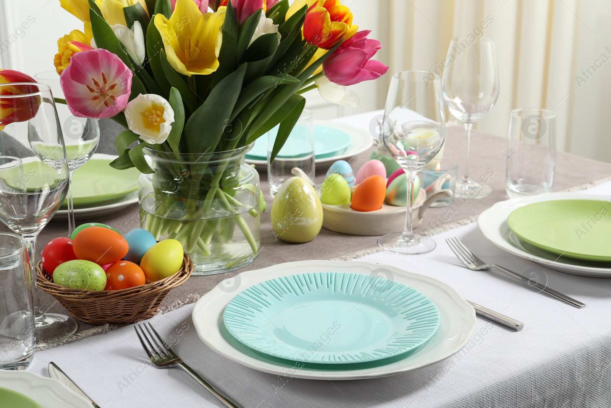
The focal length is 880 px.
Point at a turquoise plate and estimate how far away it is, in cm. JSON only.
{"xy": [331, 318], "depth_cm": 88.7}
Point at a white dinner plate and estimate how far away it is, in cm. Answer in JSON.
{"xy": [420, 358], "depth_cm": 79.5}
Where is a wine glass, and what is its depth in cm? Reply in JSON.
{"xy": [412, 142], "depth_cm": 101.6}
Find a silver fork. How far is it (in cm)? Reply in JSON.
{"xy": [483, 265], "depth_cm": 102.2}
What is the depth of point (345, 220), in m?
1.14
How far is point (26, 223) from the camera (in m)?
0.86
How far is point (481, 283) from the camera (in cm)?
98.9
